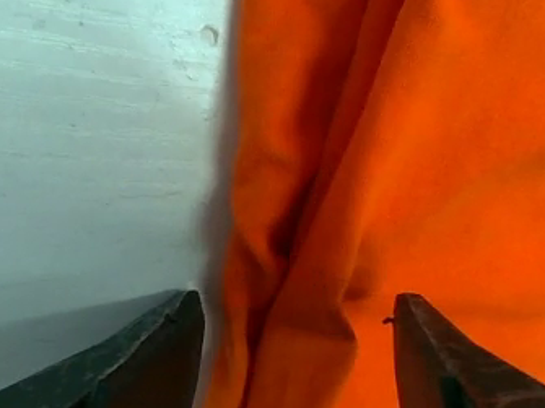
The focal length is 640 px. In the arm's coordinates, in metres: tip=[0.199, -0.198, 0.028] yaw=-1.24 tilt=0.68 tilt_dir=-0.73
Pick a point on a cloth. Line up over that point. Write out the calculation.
Cloth: pixel (540, 65)
Spot straight below the gripper: (293, 307)
Error right in the image ≈ 0.051 m
Error up in the image ≈ 0.053 m
Image right, in the arm's axes = (cos(yaw), sin(yaw)) = (cos(-1.24), sin(-1.24)) = (0.325, -0.946)
Image up, in the arm's axes = (-sin(yaw), cos(yaw)) = (0.946, 0.325)
Move = error right · image right + error up · image up = 0.051 · (0.325, -0.946) + 0.053 · (0.946, 0.325) = (0.067, -0.031) m
New position = tip + move = (0.199, -0.198) + (0.067, -0.031) = (0.266, -0.229) m
Distance to move = √(0.067² + (-0.031)²) = 0.074 m
Already lined up (within 0.02 m)? 0.074 ≥ 0.02, so no
